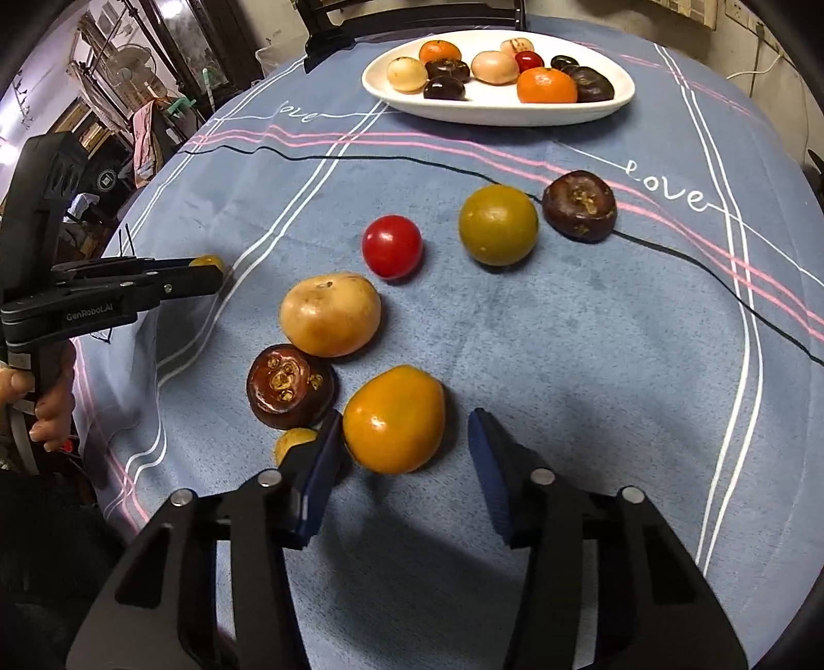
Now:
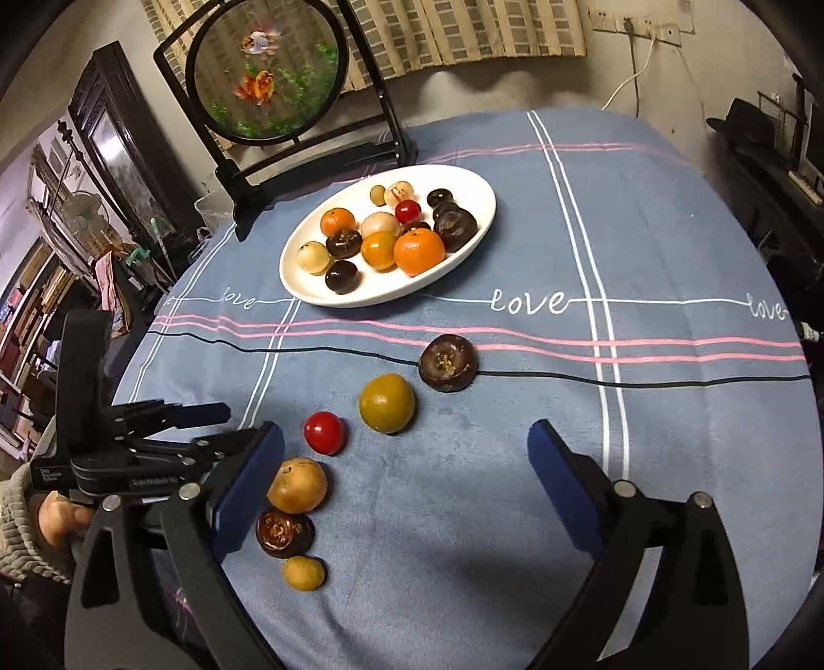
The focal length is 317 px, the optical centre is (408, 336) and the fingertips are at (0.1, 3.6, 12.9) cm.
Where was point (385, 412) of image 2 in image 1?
[499, 230]
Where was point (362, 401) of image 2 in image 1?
[465, 211]
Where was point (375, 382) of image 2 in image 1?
[489, 190]
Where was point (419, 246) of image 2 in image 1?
[552, 81]
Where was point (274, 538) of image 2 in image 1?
[273, 393]
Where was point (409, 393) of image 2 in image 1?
[534, 217]
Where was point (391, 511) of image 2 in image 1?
[478, 380]
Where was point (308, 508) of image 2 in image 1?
[341, 351]
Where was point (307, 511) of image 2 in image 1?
[337, 356]
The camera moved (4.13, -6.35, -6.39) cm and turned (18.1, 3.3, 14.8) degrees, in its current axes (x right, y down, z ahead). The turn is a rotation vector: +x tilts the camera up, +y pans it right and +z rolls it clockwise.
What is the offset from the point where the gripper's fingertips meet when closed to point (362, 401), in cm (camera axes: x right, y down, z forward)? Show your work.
Same point in image 1: (465, 211)
Lens distortion: too large to triangulate
Depth ≈ 21.2 cm
Right of the camera = (x - centre x) × depth / focal length = (362 - 408) × 21.2 / 317 = -3.1 cm
Down from the camera = (y - centre y) × depth / focal length = (401 - 336) × 21.2 / 317 = 4.3 cm
From the fingertips = (right, down, depth) - fingertips = (-3.1, 4.3, 21.2) - (0.1, 3.6, 12.9) = (-3.2, 0.7, 8.3) cm
Between the fingers? no
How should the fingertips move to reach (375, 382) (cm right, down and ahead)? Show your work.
Same point in image 1: (489, 190)
Lens distortion: too large to triangulate
Depth ≈ 21.6 cm
Right of the camera = (x - centre x) × depth / focal length = (375 - 408) × 21.6 / 317 = -2.2 cm
Down from the camera = (y - centre y) × depth / focal length = (382 - 336) × 21.6 / 317 = 3.1 cm
From the fingertips = (right, down, depth) - fingertips = (-2.2, 3.1, 21.6) - (0.1, 3.6, 12.9) = (-2.3, -0.5, 8.7) cm
Between the fingers? no
